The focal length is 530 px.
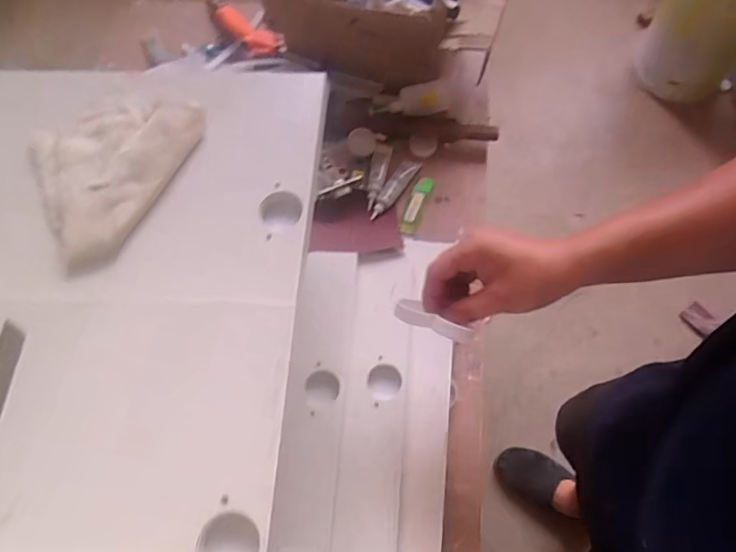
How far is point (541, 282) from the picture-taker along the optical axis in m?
0.416

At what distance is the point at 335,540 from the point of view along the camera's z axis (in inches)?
18.63

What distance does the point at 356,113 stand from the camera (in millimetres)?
741

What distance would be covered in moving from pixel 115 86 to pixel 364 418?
0.389 meters

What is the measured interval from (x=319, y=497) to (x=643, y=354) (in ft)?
3.847

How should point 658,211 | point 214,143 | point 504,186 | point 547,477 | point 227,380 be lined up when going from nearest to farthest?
point 227,380 < point 658,211 < point 214,143 < point 547,477 < point 504,186

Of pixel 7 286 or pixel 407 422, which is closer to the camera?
pixel 7 286

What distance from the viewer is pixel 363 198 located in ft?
2.215

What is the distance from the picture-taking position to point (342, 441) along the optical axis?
1.703ft

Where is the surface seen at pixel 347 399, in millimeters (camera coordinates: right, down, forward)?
(-19, 121, 533)

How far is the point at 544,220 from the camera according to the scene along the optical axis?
1.561 metres

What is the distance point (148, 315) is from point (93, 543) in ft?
0.448

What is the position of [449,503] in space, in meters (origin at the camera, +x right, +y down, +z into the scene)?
(0.084, 0.228, 0.538)

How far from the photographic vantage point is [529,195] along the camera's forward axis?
1580mm

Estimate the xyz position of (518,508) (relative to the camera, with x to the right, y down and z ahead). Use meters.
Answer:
(0.347, 0.529, 1.208)

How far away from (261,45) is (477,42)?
0.299m

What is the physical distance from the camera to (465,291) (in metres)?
0.499

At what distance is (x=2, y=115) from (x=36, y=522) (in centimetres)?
35.0

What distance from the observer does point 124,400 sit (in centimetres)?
36.1

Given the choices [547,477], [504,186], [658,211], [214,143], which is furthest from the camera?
[504,186]

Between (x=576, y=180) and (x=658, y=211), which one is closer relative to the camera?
(x=658, y=211)

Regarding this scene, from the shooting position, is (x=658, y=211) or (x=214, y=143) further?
(x=214, y=143)

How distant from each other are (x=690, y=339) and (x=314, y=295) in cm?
122.1
